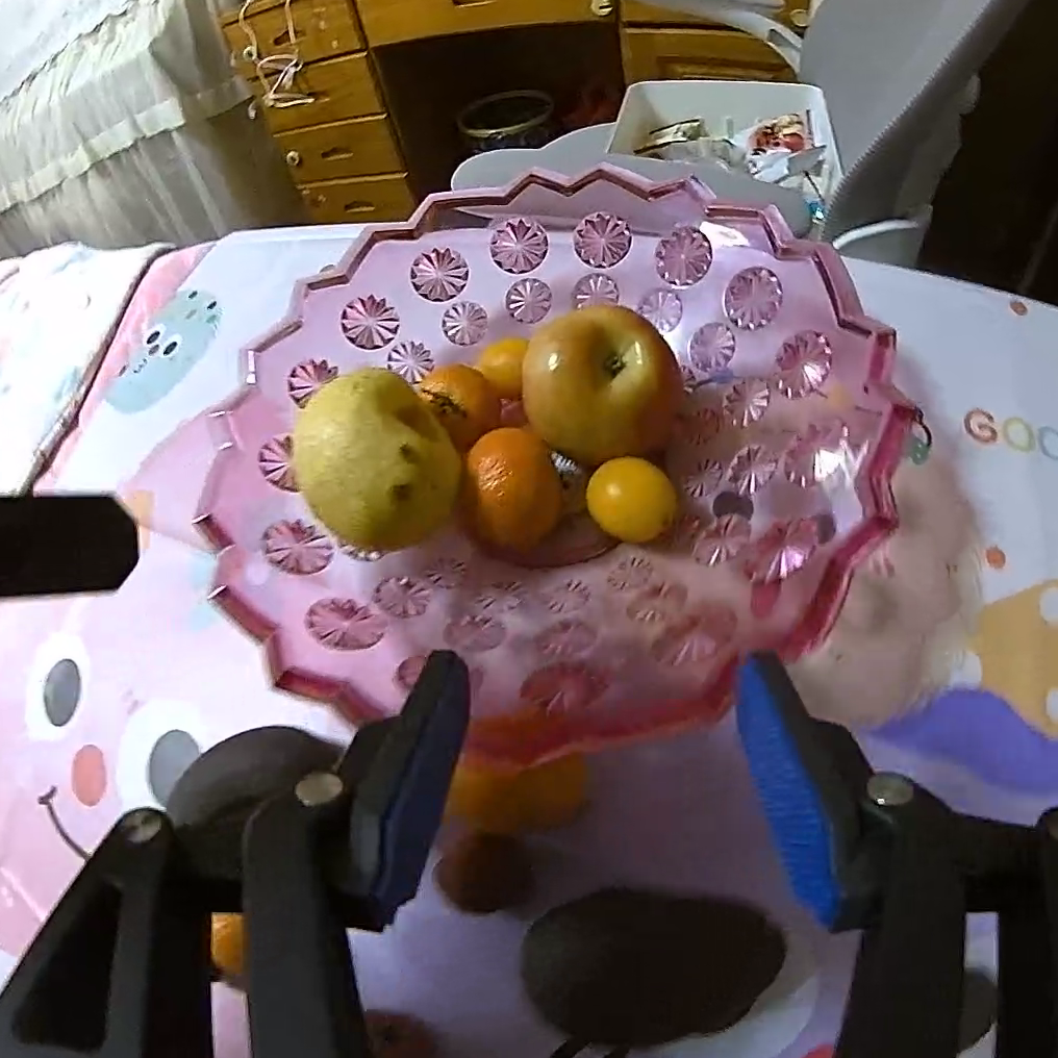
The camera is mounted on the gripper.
<question>To pick up the apple, how wide is it across?
A) 62 millimetres
B) 36 millimetres</question>
<answer>A</answer>
<question>Which of the cloth-covered table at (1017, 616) and the orange is at the front, depth-wise?
A) the cloth-covered table
B) the orange</question>
<answer>B</answer>
<question>Guess how far the apple is from the lens.
A) 113 millimetres
B) 498 millimetres
C) 237 millimetres</question>
<answer>C</answer>
<question>Ranking the pink scalloped fruit bowl and the avocado by distance from the camera, which comes out farther?
A) the avocado
B) the pink scalloped fruit bowl</question>
<answer>B</answer>
<question>Which one's nearer, the wooden desk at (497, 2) or the yellow pear?
A) the yellow pear
B) the wooden desk</question>
<answer>A</answer>
